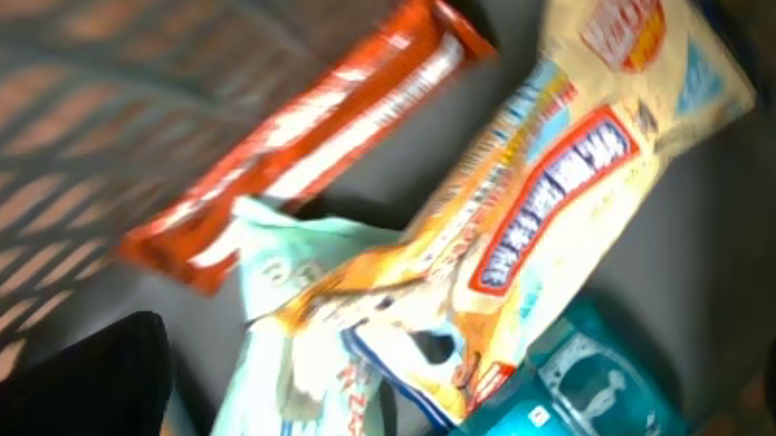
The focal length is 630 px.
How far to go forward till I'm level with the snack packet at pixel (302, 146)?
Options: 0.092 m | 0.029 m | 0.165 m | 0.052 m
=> 0.165 m
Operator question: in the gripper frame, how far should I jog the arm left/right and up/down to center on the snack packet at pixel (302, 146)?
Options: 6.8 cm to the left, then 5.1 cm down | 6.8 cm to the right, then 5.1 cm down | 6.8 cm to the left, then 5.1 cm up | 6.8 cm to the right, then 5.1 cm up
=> 6.8 cm to the left, then 5.1 cm down
